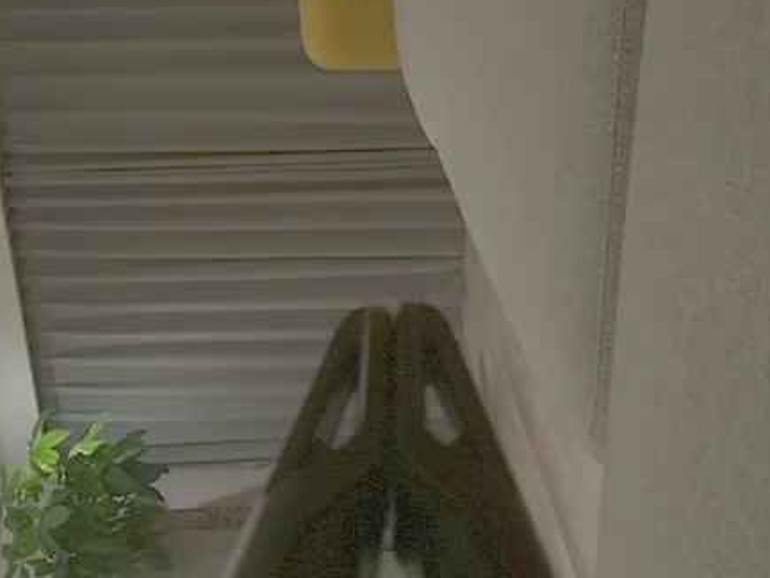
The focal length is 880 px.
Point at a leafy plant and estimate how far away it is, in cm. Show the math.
Position in the image: (77, 502)
Edge pixels: (8, 571), (146, 461)
Span in pixels = √((146 - 8)² + (571 - 461)²) = 176 px
Actual span ≈ 71.7 cm
Depth = focal length × actual span / span in pixels = 880 × 71.7 / 176 = 358.5 cm
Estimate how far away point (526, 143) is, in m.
0.69
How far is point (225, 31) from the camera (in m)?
3.48
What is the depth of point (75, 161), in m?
3.65
